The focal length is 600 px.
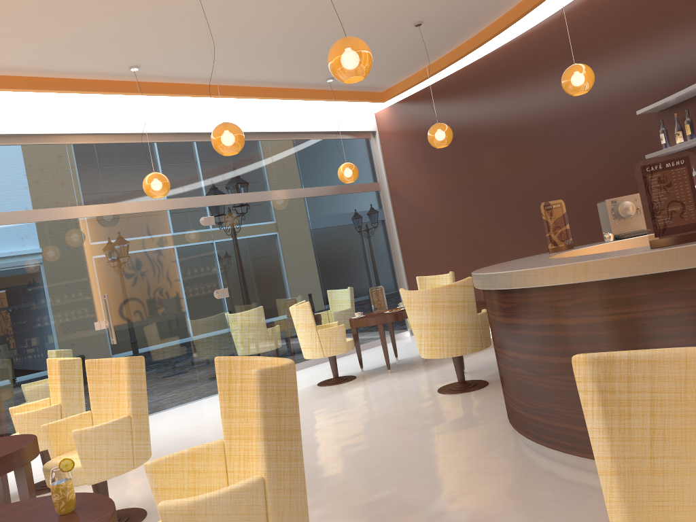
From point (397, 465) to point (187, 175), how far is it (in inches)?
216

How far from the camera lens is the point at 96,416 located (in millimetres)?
4071

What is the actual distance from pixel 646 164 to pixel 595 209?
4.52 metres

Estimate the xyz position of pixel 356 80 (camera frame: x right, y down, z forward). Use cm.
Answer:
(6, -122, 407)

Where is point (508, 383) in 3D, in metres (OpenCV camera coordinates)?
(1.00, 0.76, 3.73)

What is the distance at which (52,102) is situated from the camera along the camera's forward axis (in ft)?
23.2

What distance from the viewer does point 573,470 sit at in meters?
3.20

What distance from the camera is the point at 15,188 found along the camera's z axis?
678cm

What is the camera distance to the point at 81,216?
7164 millimetres

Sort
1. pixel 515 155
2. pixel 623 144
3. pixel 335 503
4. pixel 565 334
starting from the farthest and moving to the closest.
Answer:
pixel 515 155
pixel 623 144
pixel 335 503
pixel 565 334

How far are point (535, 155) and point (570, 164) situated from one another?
57 centimetres

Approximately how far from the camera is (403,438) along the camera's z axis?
437cm

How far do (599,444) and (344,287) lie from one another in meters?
8.26

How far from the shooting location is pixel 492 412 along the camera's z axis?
4613 mm

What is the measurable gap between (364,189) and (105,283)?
4.41 meters

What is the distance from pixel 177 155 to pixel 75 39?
90.0 inches

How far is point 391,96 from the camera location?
31.4 ft

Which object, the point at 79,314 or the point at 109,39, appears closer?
the point at 109,39

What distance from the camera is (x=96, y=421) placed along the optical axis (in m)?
4.06

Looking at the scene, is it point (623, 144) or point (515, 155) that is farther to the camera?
point (515, 155)

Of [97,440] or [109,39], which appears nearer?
[97,440]

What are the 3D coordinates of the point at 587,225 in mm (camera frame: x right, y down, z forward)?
(2866, -427, 7210)

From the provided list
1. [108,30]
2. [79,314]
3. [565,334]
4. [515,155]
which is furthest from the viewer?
[515,155]
